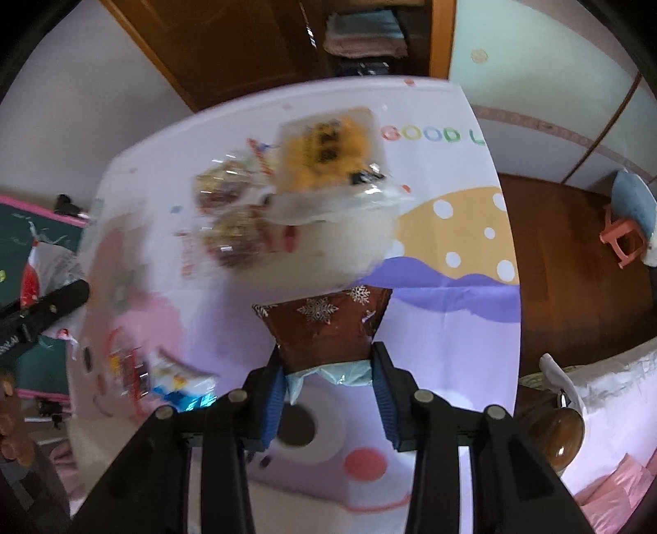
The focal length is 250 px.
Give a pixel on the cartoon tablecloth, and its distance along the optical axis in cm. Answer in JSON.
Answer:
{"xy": [444, 321], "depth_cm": 17.3}

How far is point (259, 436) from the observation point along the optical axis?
0.063 metres

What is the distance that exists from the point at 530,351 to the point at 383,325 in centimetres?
92.3

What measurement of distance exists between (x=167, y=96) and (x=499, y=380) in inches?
66.89

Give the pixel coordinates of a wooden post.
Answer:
(554,431)

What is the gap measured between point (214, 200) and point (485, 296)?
270mm

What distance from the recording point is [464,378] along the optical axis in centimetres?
16.0

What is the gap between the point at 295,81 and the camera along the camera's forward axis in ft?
3.283

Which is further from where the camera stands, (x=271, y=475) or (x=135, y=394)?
(x=135, y=394)

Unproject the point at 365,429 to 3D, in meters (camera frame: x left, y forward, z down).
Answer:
(-0.027, 0.165, 0.111)

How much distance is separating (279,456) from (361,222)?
0.207 m

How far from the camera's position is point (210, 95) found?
1041 mm

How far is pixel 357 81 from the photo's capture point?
0.803 ft

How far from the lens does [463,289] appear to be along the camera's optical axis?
0.572 ft

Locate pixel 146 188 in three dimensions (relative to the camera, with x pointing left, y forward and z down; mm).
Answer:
(265, 274, -137)

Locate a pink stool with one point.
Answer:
(624, 238)

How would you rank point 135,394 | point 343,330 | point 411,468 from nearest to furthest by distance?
1. point 343,330
2. point 411,468
3. point 135,394

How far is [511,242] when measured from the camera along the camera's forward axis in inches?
6.82

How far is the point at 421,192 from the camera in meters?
0.197

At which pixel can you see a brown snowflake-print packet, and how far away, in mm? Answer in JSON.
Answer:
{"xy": [325, 329], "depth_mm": 110}

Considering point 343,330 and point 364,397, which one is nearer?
point 343,330

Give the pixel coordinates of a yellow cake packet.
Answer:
(329, 152)
